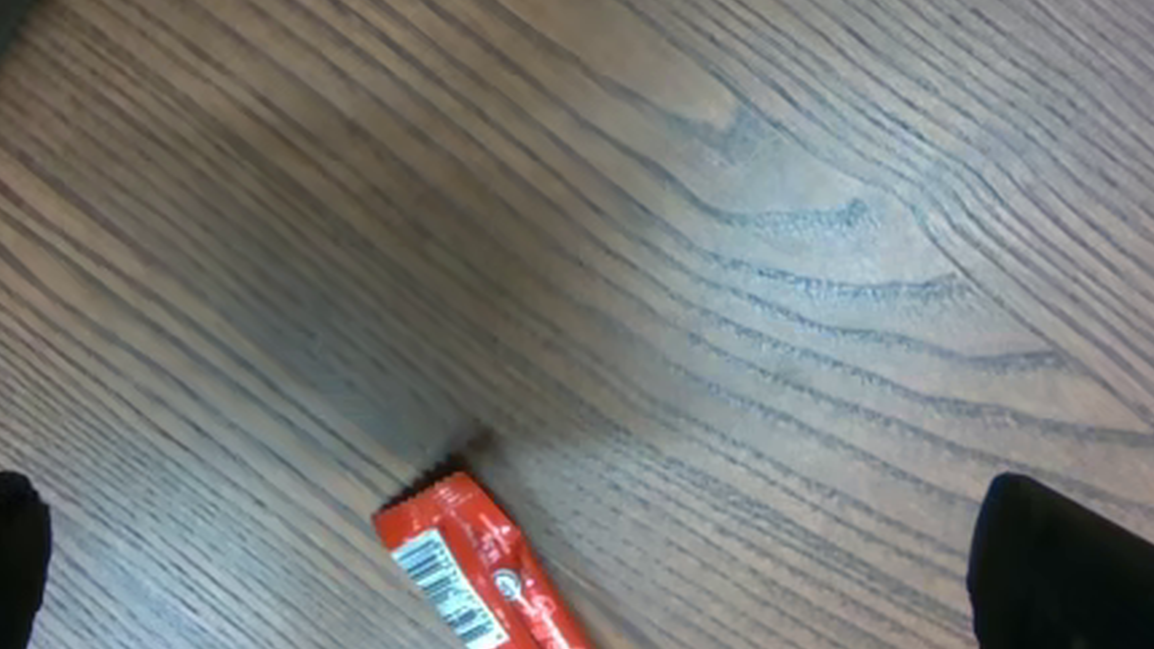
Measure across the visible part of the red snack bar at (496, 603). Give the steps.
Physical span ~ 2.7 cm
Edges: (459, 634), (540, 568)
Span in the image = sqrt((540 - 459)**2 + (634 - 568)**2) = 104 px
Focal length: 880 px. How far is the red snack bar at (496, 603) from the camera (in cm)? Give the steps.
Depth = focal length * physical span / span in the image = 880 * 2.7 / 104 = 22.8 cm
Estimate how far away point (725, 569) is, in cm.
22.2
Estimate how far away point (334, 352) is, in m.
0.222
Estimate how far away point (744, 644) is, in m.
0.224
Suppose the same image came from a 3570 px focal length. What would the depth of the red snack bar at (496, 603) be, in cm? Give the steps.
Depth = focal length * physical span / span in the image = 3570 * 2.7 / 104 = 92.7 cm
